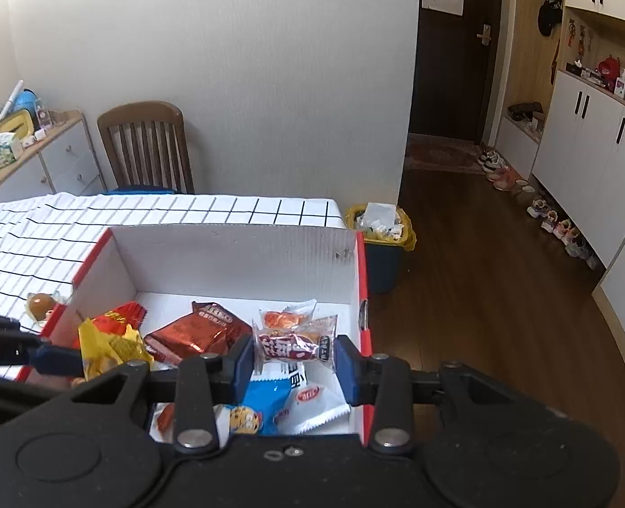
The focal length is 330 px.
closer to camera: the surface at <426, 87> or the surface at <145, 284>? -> surface at <145, 284>
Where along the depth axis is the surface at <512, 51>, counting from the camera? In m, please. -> 1.85
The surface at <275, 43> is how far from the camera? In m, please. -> 0.91
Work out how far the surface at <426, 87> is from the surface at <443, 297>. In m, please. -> 1.80
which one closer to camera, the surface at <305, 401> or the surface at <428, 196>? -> surface at <305, 401>
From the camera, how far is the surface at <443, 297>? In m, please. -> 1.33
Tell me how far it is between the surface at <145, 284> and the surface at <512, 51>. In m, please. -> 2.77
